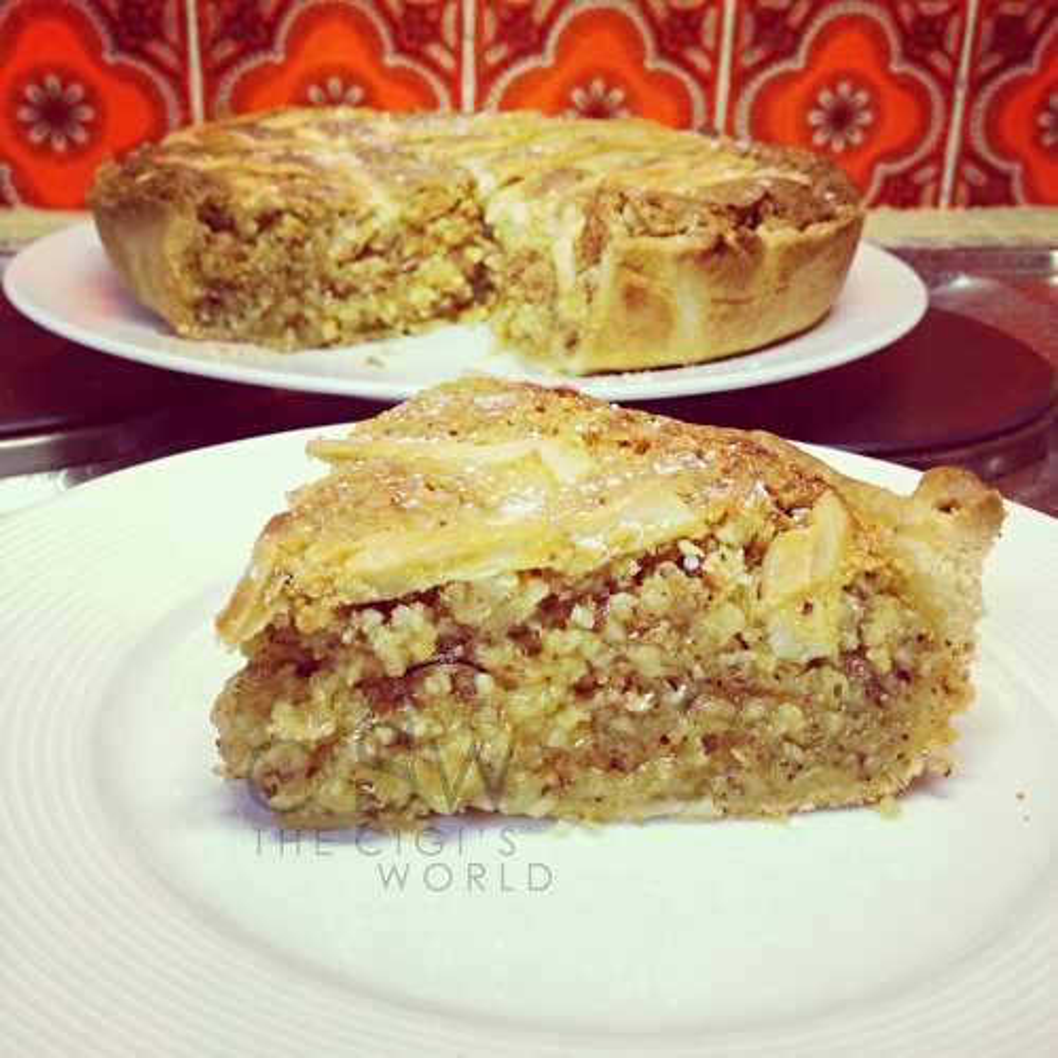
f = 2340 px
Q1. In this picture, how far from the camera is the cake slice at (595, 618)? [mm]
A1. Approx. 336 millimeters

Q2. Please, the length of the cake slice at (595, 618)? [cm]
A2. Approx. 11.0 centimeters

